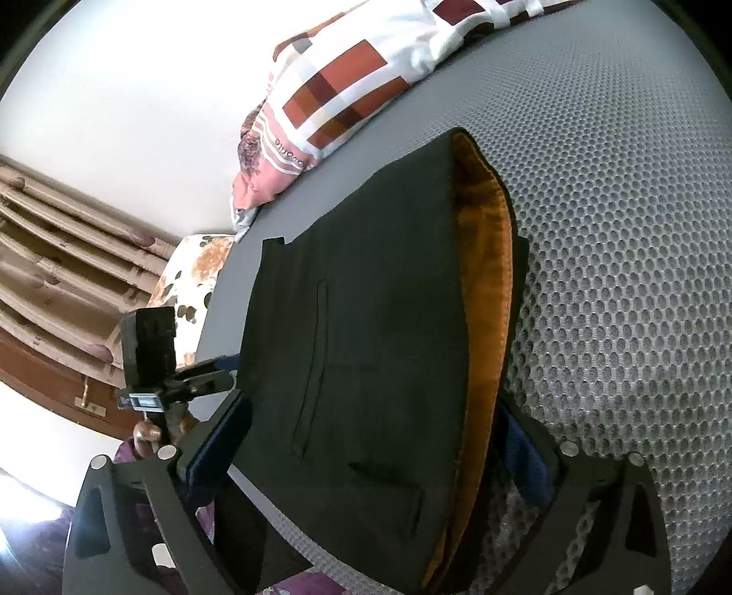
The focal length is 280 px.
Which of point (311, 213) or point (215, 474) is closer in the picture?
point (215, 474)

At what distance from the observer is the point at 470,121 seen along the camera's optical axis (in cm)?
18.0

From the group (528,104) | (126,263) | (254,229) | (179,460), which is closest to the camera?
(179,460)

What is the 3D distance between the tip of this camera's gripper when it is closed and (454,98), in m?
0.265

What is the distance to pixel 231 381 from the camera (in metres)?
0.215

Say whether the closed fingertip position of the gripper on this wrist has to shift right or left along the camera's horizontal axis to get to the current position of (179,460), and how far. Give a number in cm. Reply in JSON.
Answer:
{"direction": "left", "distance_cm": 5.5}

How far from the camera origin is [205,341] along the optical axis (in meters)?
0.599

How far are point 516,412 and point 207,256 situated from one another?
90.9cm

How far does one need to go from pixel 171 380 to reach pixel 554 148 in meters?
0.341

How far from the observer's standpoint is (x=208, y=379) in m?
0.201

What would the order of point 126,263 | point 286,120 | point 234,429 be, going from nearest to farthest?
point 234,429, point 286,120, point 126,263

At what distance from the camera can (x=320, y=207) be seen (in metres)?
0.330

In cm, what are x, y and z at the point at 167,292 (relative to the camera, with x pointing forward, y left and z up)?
(75.5, 64.2, 5.5)

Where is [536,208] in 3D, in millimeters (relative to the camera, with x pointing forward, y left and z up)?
(117, -86, 51)

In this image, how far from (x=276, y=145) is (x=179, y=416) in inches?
15.26

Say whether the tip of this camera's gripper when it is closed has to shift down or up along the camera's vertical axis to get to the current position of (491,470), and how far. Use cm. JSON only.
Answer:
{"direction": "down", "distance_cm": 2.9}

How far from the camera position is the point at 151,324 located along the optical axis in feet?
0.675

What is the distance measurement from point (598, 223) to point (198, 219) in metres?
1.041

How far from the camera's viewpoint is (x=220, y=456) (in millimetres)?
75

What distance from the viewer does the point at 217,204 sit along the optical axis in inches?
30.03

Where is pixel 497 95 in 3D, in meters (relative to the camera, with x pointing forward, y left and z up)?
(0.165, -0.110, 0.177)

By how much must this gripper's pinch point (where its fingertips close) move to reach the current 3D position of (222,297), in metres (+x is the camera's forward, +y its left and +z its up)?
(0.462, 0.329, 0.065)

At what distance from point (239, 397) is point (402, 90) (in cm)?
36.9

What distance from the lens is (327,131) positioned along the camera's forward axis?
32.6cm

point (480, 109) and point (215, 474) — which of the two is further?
point (480, 109)

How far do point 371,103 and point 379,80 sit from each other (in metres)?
0.035
